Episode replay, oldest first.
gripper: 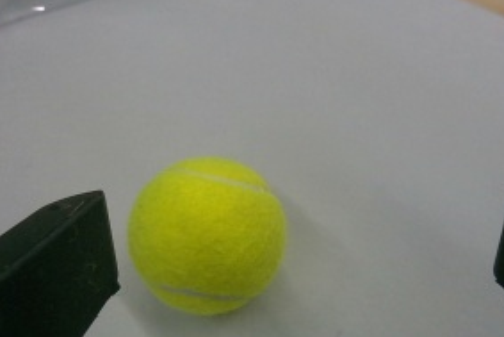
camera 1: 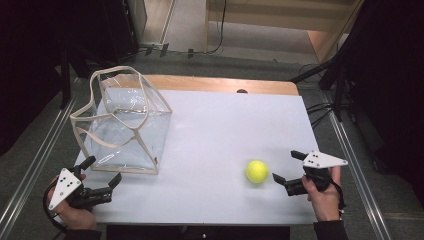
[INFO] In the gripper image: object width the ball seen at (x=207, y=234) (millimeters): 60
